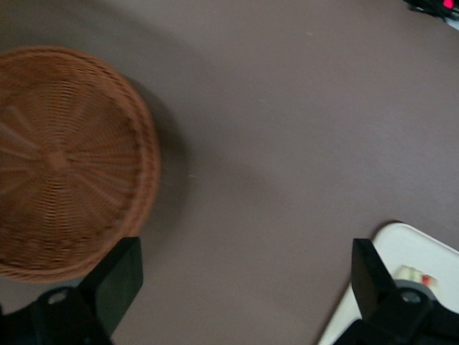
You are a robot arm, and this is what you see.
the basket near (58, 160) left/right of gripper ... left
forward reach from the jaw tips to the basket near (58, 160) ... 309 millimetres
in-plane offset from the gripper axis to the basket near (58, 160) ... 276 millimetres left, then 41 millimetres down
